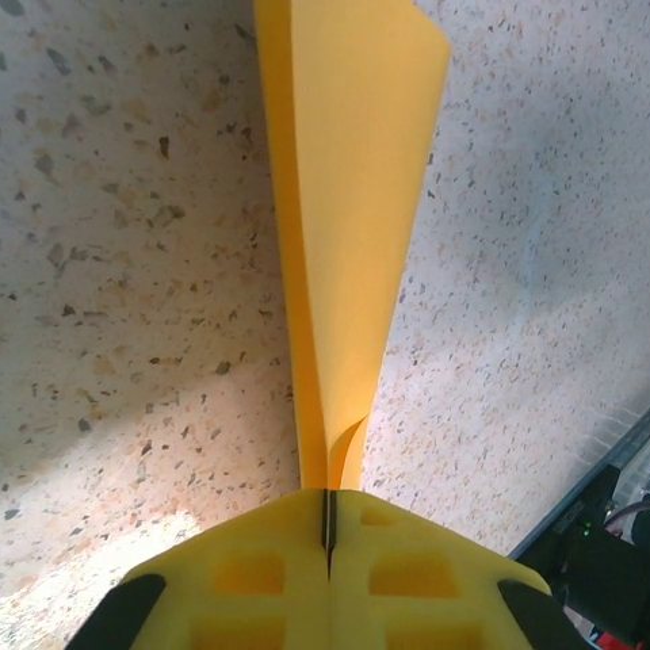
The gap from the gripper tips to the paper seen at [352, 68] is around 8.7 cm.
